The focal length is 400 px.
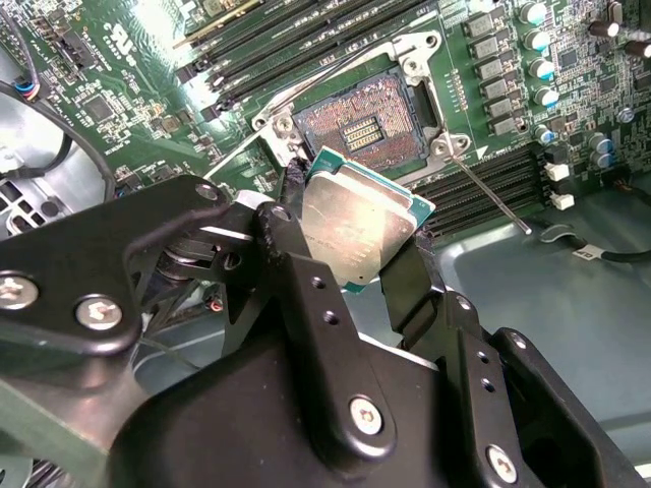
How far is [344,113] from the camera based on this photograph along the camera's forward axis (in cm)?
20.8

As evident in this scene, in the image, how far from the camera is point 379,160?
223 millimetres

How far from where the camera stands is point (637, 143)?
0.712 feet

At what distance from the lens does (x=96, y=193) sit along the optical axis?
255mm

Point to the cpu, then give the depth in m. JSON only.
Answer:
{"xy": [358, 227], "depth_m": 0.146}

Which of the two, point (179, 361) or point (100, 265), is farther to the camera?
point (179, 361)

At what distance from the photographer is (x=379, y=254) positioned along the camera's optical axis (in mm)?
151

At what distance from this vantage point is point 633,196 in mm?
219

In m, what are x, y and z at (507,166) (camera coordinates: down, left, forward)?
(-0.042, -0.102, 0.224)

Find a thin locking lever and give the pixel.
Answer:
(490, 194)

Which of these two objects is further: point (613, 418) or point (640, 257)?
point (640, 257)

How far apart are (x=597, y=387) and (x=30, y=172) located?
0.310 meters

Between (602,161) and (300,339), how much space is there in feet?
0.713

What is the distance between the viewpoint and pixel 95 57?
197mm

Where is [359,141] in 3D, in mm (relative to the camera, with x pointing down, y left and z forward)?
(-54, -19, 217)

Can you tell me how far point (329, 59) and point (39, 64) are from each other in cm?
14.5

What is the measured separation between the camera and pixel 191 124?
0.215 m

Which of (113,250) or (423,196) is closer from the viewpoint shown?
(113,250)

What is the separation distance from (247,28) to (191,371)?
216mm
